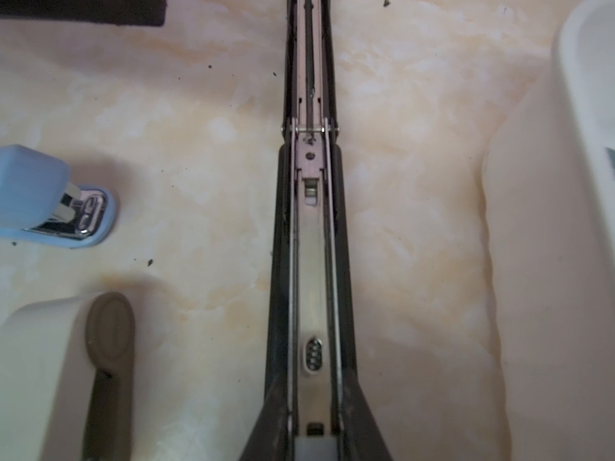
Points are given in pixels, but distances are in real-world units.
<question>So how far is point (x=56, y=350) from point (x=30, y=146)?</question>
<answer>Approximately 11.4 cm.</answer>
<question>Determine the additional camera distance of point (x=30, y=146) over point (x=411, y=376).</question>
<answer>Point (x=30, y=146) sits 2.8 cm further back.</answer>
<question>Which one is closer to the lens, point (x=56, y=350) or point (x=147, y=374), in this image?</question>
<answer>point (x=56, y=350)</answer>
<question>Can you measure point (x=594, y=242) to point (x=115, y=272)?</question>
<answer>16.7 cm or so.</answer>
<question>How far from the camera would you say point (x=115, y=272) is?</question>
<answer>12.3 cm.</answer>
